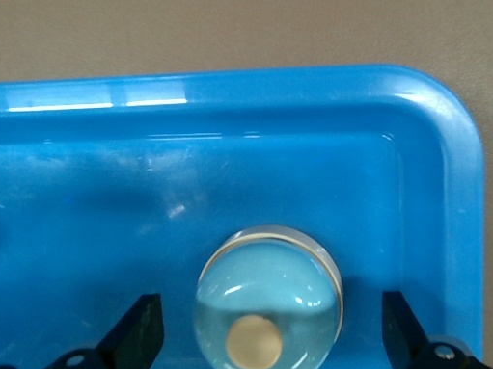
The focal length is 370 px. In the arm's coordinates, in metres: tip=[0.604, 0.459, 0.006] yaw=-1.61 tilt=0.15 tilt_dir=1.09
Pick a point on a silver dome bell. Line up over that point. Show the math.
Silver dome bell: pixel (268, 306)
Where the gripper would land: (271, 299)
Gap right in the image ~ 0.005 m
Gap up in the image ~ 0.010 m
Image right, in the arm's axes = (cos(yaw), sin(yaw)) = (cos(-1.61), sin(-1.61)) = (-0.039, -0.999)
Image up, in the arm's axes = (-sin(yaw), cos(yaw)) = (0.999, -0.039)
Move = gap right * image right + gap up * image up = 0.005 * (-0.039, -0.999) + 0.010 * (0.999, -0.039) = (0.010, -0.005) m
Goal = tip + move = (0.604, 0.459) + (0.010, -0.005) = (0.614, 0.454) m
Length of the move = sqrt(0.010**2 + (-0.005)**2) = 0.011 m
Lined up before the move (within 0.02 m)? 0.011 < 0.02, so yes
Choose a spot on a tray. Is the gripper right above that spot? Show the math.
Tray: pixel (275, 90)
Where the gripper would land: (271, 299)
Gap right in the image ~ 0.008 m
Gap up in the image ~ 0.087 m
Image right, in the arm's axes = (cos(yaw), sin(yaw)) = (cos(-1.61), sin(-1.61)) = (-0.039, -0.999)
Image up, in the arm's axes = (-sin(yaw), cos(yaw)) = (0.999, -0.039)
Move = gap right * image right + gap up * image up = 0.008 * (-0.039, -0.999) + 0.087 * (0.999, -0.039) = (0.087, -0.011) m
Goal = tip + move = (0.604, 0.459) + (0.087, -0.011) = (0.691, 0.448) m
Length of the move = sqrt(0.087**2 + (-0.011)**2) = 0.088 m
Lined up (within 0.02 m)? 0.088 >= 0.02, so no
